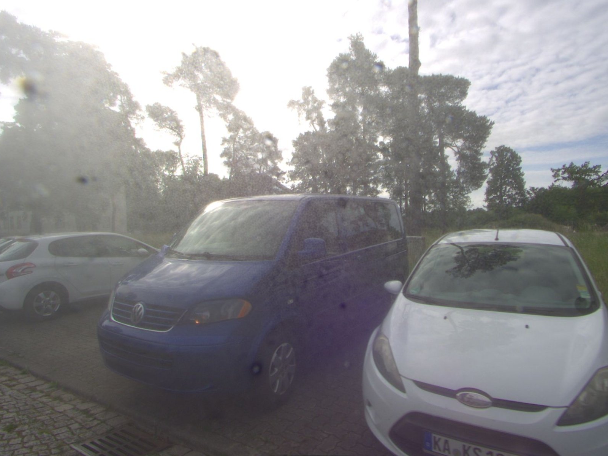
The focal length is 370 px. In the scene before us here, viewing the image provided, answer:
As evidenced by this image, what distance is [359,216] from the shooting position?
4828mm

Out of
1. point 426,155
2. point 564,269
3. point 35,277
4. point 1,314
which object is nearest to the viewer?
point 564,269

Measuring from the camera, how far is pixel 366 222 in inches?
196

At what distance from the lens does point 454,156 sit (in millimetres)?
46122

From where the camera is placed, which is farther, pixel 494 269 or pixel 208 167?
pixel 208 167

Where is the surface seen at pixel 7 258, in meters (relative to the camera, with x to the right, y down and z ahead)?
(-5.14, 0.51, 6.58)

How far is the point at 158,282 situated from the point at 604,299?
337cm

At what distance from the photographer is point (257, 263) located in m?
3.27

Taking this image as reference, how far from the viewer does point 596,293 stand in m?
2.58

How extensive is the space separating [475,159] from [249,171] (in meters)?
38.1

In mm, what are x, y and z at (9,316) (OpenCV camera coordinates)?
(-5409, 1561, 6937)

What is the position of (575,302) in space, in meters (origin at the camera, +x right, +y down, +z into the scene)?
(2.53, 0.67, 3.41)

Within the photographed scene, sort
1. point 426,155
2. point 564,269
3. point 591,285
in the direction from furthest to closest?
point 426,155 > point 564,269 > point 591,285

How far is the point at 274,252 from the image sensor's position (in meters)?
3.41

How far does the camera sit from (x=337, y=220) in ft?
14.4

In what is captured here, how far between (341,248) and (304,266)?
0.75 metres

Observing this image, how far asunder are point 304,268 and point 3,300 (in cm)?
569

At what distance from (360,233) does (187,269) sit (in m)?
2.27

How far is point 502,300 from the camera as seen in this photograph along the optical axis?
446 cm

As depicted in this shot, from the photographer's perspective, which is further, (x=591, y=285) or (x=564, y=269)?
(x=564, y=269)

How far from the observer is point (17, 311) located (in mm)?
7274

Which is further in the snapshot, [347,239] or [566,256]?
[347,239]

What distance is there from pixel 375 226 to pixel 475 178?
1635 inches
